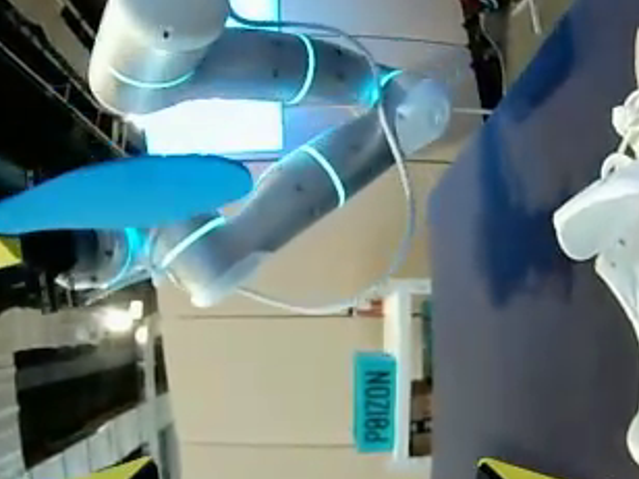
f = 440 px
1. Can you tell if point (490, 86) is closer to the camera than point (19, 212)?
No
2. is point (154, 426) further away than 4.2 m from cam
Yes
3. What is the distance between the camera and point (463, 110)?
2.1 m
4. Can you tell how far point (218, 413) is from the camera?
2.3 m
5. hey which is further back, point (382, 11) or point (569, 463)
Point (382, 11)
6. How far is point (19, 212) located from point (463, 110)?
2.1 m
